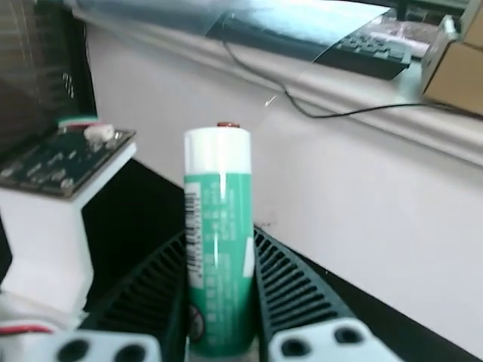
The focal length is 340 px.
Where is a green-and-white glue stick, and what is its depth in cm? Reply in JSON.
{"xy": [216, 188], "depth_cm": 10.4}
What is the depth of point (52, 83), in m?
0.636
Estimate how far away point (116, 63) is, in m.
0.581
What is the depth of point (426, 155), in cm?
33.5
